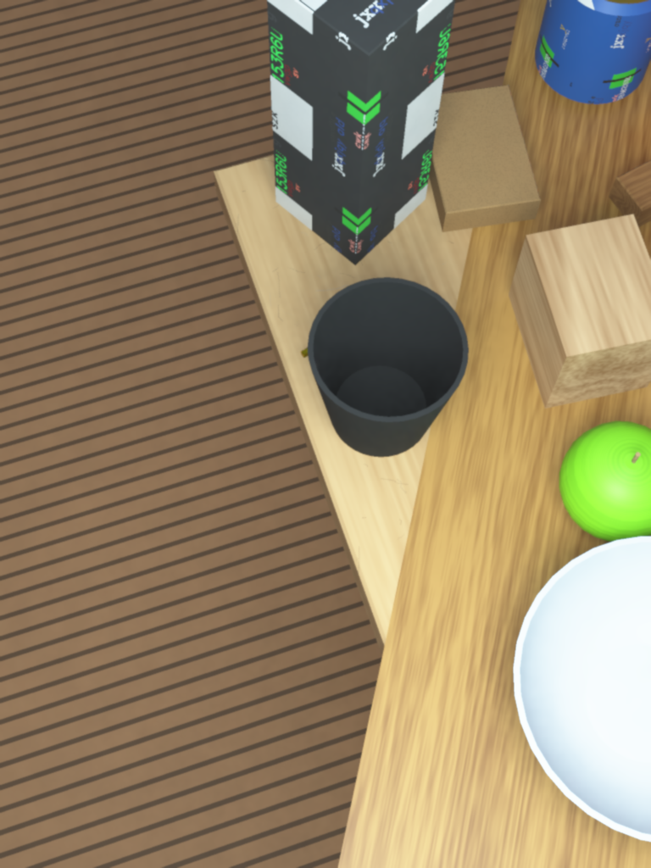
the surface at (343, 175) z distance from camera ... 72.6 centimetres
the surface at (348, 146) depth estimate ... 69.7 centimetres
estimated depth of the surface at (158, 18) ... 181.6 centimetres
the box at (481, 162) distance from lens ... 80.6 centimetres
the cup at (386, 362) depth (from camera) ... 76.9 centimetres
